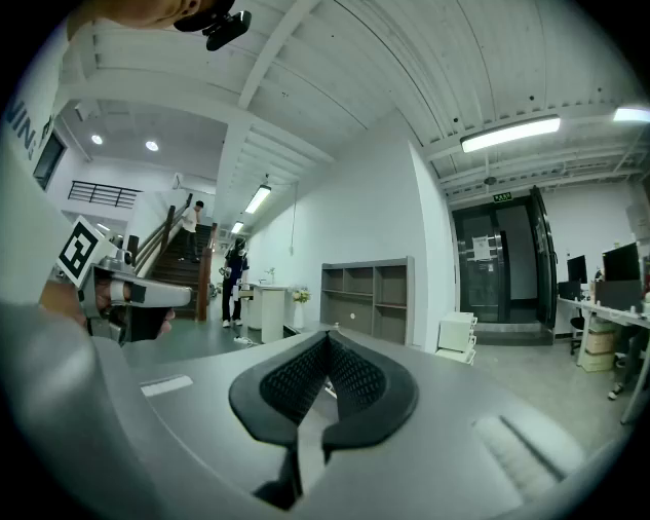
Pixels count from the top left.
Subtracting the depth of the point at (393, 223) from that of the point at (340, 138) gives 0.48 m.
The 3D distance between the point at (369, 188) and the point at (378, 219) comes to 0.35 m.
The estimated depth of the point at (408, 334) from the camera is 0.84 m.
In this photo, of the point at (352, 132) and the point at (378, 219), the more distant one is the point at (352, 132).
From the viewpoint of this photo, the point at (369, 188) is 1.34 m away.
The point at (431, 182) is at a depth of 1.42 m.
